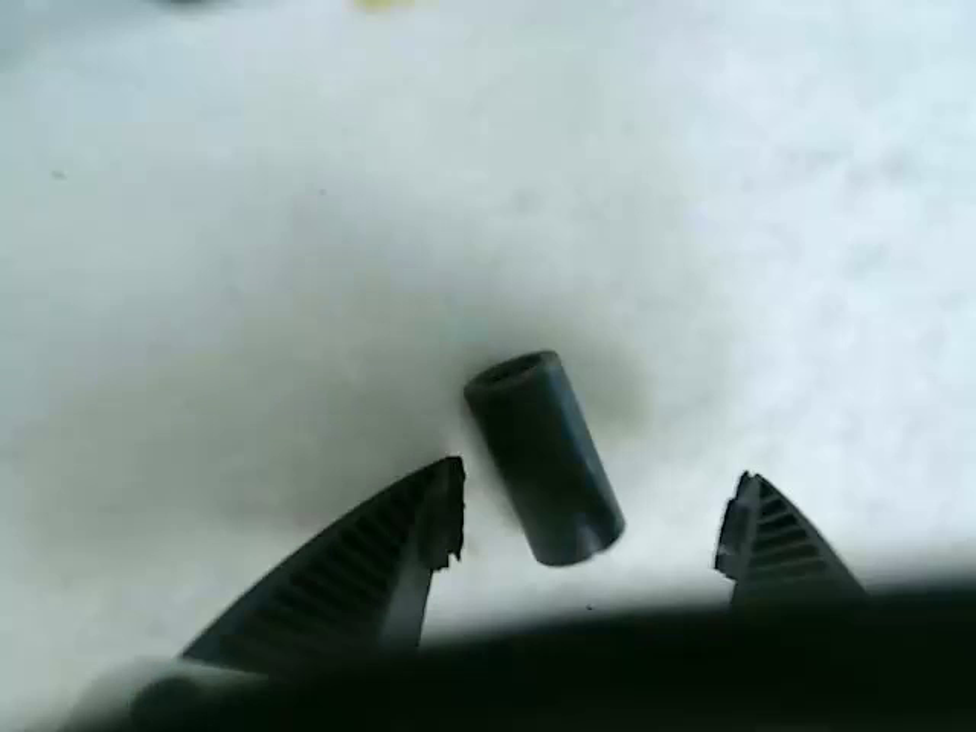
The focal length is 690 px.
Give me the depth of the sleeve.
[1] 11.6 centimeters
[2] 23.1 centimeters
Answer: [1]
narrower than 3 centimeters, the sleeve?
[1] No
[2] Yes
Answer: [2]
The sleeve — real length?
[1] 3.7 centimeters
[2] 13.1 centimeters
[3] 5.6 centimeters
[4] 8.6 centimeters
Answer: [1]
